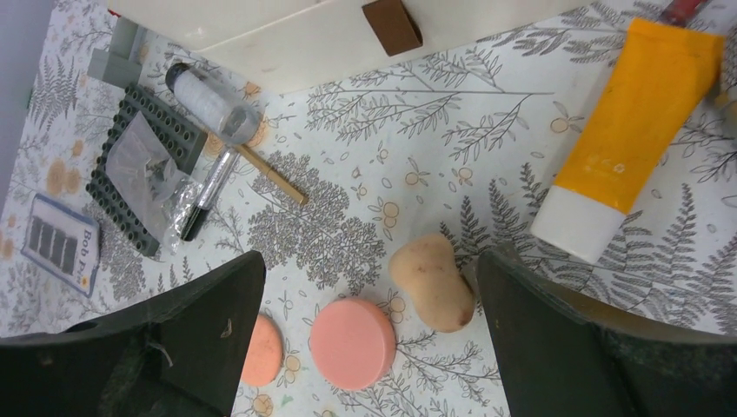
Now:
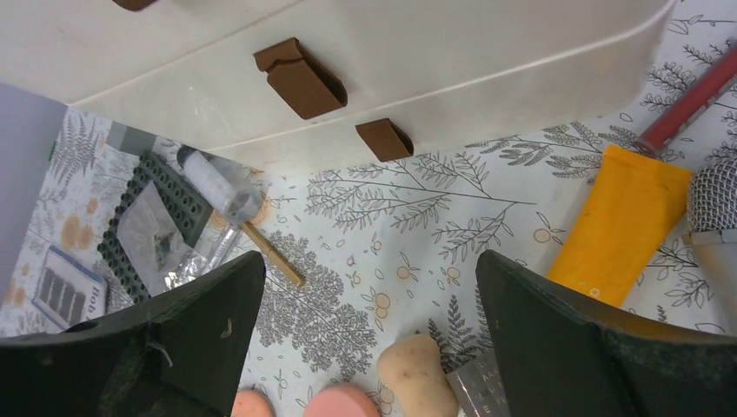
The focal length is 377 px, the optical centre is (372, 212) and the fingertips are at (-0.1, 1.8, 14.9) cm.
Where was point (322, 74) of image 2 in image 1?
out of view
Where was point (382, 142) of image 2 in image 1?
[391, 29]
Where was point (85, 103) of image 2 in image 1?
out of view
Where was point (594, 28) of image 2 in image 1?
out of view
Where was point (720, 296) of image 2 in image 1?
out of view
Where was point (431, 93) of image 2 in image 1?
out of view
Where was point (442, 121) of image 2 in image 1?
[455, 4]
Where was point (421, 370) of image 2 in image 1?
[437, 264]
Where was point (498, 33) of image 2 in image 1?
out of view
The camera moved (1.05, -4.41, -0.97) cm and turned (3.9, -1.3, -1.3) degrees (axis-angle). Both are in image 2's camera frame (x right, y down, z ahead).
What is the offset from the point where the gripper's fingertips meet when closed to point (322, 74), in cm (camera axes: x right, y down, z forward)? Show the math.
In image 1: out of view, so can't triangulate
Depth ≈ 14.7 cm
Right of the camera = (x - centre x) × depth / focal length = (322 - 372) × 14.7 / 377 = -1.9 cm
Down from the camera = (y - centre y) × depth / focal length = (74 - 212) × 14.7 / 377 = -5.4 cm
From the fingertips = (right, down, depth) - fingertips = (-1.9, -5.4, 14.7) - (-0.1, 1.8, 14.9) = (-1.8, -7.2, -0.2) cm
Between the fingers? no
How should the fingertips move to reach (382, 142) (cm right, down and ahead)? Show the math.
In image 1: (391, 29)
Lens distortion: small
Without the rotation = (391, 29) rotated by (-3.9, 1.3, 1.3) degrees = (403, 60)
Parallax in y = 60 - 142 = -82 px
Pixels from centre = 60 - 212 = -152 px
Depth = (focal length × move down - pixels from centre × move ahead) / parallax = (377 × (-4.41) - (-152) × (-0.97)) / (-82) = (-1662.57 - 147.44) / (-82) = -1810.01 / (-82) = 22.1 cm
Right of the camera = (x - centre x) × depth / focal length = (382 - 372) × 22.1 / 377 = 0.6 cm
Down from the camera = (y - centre y) × depth / focal length = (142 - 212) × 22.1 / 377 = -4.1 cm
From the fingertips = (right, down, depth) - fingertips = (0.6, -4.1, 22.1) - (-0.1, 1.8, 14.9) = (0.7, -5.9, 7.2) cm
Between the fingers? no
